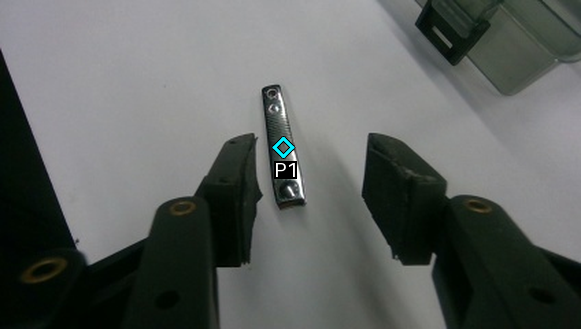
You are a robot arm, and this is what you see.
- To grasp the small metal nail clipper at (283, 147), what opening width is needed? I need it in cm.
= 1.1
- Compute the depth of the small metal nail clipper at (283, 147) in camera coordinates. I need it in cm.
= 12.8
